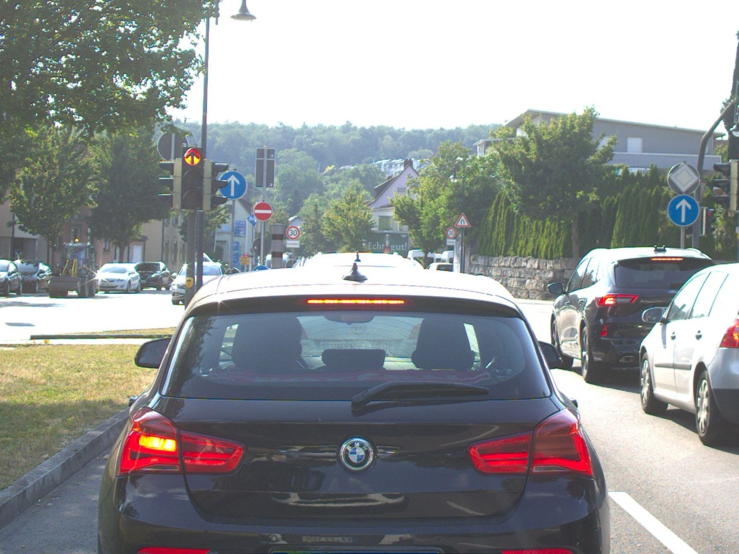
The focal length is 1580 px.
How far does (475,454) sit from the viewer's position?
4878mm

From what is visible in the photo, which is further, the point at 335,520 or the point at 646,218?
the point at 646,218

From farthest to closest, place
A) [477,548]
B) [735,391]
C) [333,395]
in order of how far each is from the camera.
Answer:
[735,391], [333,395], [477,548]

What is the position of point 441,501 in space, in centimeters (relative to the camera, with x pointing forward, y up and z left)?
(484, -68, -22)

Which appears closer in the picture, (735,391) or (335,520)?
(335,520)

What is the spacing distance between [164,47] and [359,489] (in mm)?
14524

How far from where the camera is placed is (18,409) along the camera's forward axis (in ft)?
45.4

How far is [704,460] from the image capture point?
11.8m

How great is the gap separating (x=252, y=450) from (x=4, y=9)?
1067 centimetres

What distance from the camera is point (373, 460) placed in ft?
15.4

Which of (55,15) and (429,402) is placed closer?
(429,402)

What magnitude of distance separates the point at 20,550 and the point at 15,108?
8.35 metres

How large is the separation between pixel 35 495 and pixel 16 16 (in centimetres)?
699

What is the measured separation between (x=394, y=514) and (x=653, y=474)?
21.2ft

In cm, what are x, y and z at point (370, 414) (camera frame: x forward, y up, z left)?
(490, -42, 0)

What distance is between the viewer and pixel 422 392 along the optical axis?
5328 millimetres

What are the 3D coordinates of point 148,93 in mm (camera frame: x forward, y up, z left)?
(17326, 2002, 2425)

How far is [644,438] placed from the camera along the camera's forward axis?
13.2 metres

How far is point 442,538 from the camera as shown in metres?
4.83

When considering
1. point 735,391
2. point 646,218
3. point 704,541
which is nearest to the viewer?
point 704,541

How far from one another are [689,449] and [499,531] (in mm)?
7931

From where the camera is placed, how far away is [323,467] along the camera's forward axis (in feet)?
16.1

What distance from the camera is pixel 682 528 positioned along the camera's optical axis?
29.5ft
